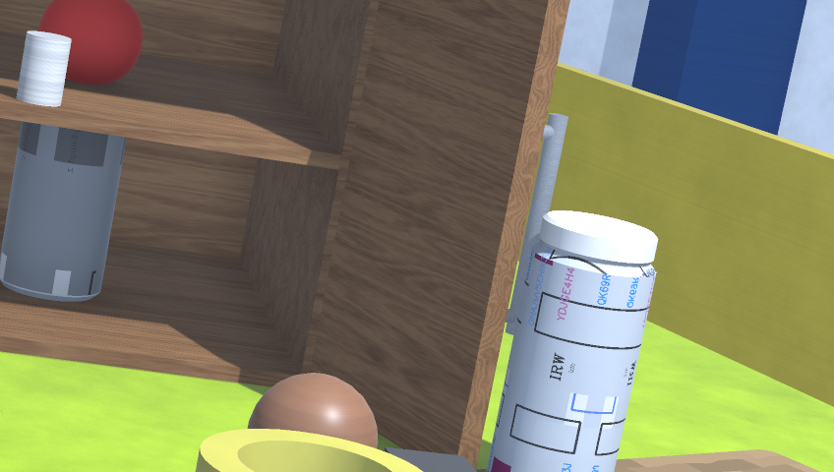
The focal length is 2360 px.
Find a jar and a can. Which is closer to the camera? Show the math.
Jar: at (574, 345), depth: about 125.2 cm
Can: at (60, 212), depth: about 146.8 cm
Comparison: 125.2 < 146.8
Answer: jar
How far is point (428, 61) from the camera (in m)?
1.33
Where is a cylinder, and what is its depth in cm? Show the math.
Pixel: (43, 68)
Endpoints: (37, 104), (49, 33)
Apparent size = sqrt((49 - 37)^2 + (104 - 33)^2) = 72 px
Physical size: about 4.2 cm
Depth = focal length * physical size / apparent size = 2360 * 4.2 / 72 = 137.7 cm
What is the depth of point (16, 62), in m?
1.51
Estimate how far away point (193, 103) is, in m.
1.48
